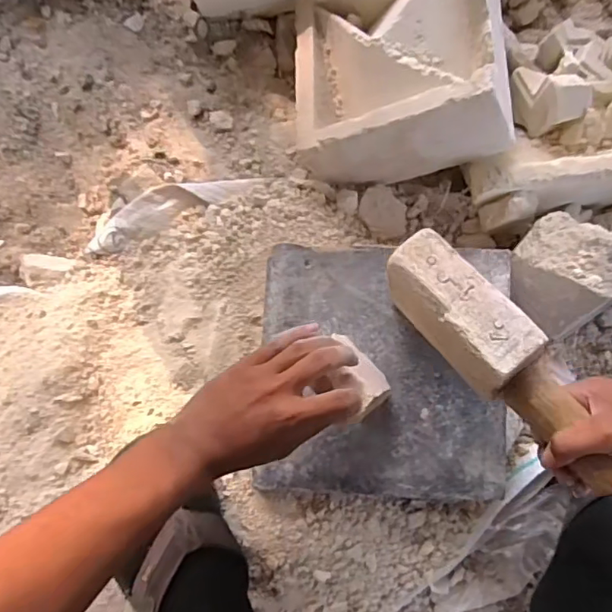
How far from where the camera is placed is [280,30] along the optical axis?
0.67m

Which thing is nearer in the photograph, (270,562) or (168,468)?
(168,468)

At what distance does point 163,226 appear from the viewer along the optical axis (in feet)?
2.01

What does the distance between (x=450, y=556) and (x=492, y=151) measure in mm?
415

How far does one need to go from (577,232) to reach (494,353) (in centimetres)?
21.6

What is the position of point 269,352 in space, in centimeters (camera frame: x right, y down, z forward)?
(-2.7, 3.7, 42.6)

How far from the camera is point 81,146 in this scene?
2.173 feet

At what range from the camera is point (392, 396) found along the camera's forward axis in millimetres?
524

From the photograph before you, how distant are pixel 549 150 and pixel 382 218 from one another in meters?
0.20

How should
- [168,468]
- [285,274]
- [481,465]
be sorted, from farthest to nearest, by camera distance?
[285,274] → [481,465] → [168,468]

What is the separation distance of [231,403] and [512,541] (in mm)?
357

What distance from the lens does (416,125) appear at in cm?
52.0

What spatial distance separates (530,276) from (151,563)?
0.45 m

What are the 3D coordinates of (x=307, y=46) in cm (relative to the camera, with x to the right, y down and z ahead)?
(0.4, -27.0, 60.5)

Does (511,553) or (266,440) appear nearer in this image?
(266,440)

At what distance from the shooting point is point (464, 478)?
0.50 m

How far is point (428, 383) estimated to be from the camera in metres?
0.52

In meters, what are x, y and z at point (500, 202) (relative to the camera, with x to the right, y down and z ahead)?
(0.200, -0.105, 0.556)

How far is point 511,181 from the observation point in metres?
0.55

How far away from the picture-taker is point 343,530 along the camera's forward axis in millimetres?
523

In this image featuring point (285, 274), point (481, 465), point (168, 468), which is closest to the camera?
point (168, 468)

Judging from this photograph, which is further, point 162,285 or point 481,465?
point 162,285

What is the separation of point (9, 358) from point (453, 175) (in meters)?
0.52
